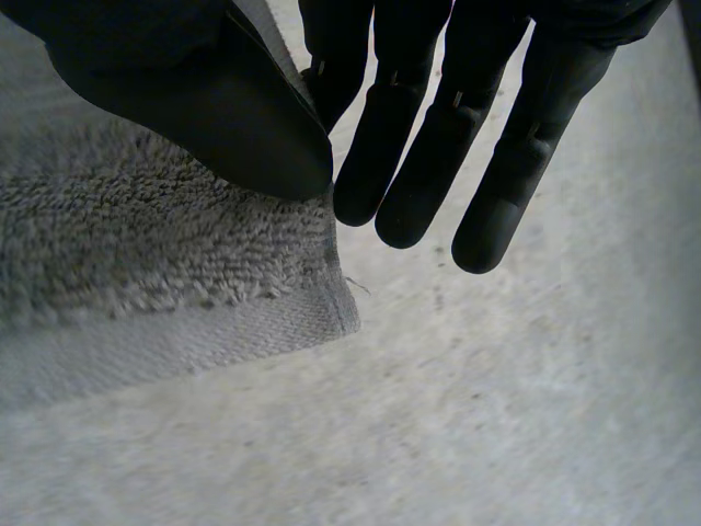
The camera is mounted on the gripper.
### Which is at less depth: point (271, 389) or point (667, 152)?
That would be point (271, 389).

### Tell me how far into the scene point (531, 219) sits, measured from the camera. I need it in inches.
30.8 inches.

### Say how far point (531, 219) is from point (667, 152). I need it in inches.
It comes to 19.8 inches.

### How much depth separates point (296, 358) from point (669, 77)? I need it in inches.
Roughly 17.8 inches farther from the camera.

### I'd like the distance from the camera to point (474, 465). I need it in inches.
27.6 inches, roughly.

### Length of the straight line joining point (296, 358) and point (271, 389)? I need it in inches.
That's roughly 1.9 inches.

